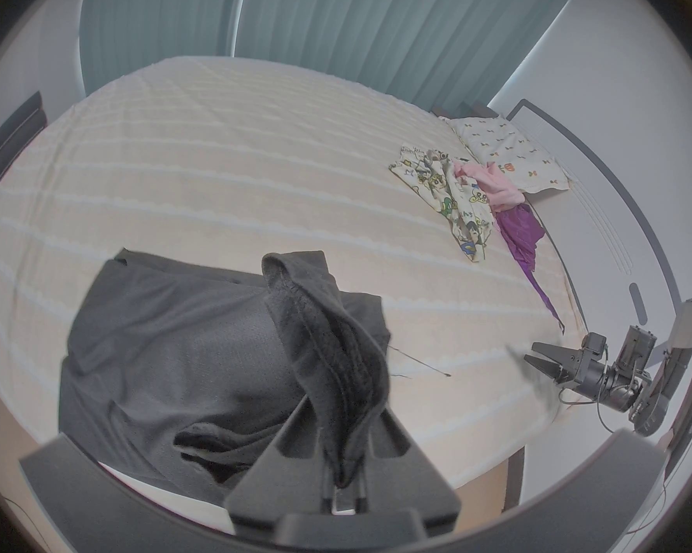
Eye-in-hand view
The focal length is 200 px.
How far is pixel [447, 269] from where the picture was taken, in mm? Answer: 307 mm.
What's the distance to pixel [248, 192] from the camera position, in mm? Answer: 240 mm.
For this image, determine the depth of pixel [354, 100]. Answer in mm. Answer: 591 mm.
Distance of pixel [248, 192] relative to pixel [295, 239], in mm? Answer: 98 mm.
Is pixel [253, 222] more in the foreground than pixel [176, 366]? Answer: No.
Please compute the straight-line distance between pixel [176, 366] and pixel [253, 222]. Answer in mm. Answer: 170 mm.
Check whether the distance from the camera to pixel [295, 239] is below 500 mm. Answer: Yes.
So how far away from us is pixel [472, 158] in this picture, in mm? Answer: 751 mm.
